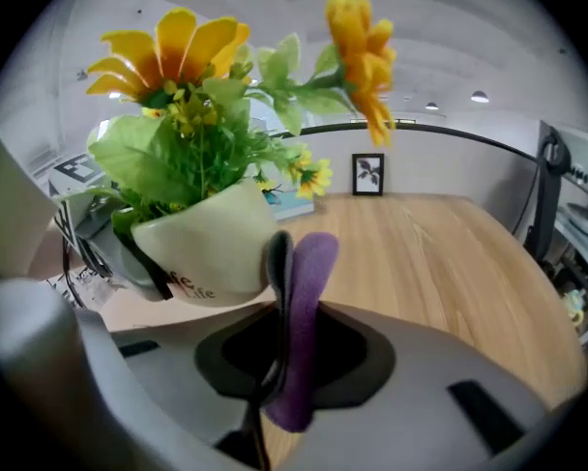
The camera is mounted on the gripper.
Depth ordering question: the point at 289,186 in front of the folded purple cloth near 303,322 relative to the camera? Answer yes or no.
no

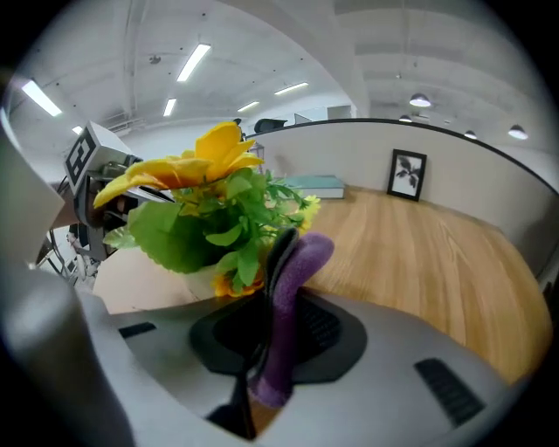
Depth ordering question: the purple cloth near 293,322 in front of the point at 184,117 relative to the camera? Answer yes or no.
yes

